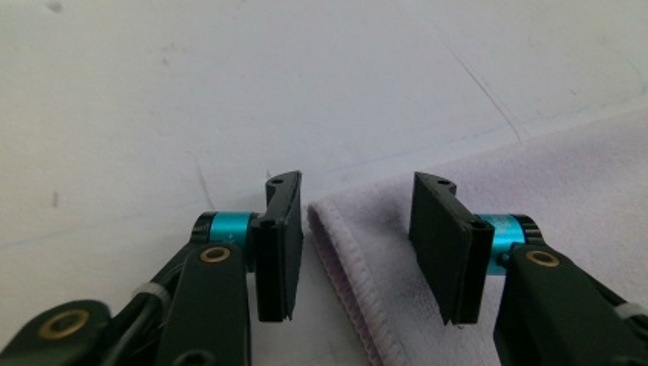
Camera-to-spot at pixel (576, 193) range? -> From the viewpoint of this photo, the spot at pixel (576, 193) is 14.6 cm away.
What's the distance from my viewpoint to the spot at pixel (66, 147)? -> The spot at pixel (66, 147) lies at roughly 11.2 cm from the camera.
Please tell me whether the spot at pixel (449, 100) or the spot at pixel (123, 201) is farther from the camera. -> Of the spot at pixel (449, 100) and the spot at pixel (123, 201), the one sitting further away is the spot at pixel (449, 100).
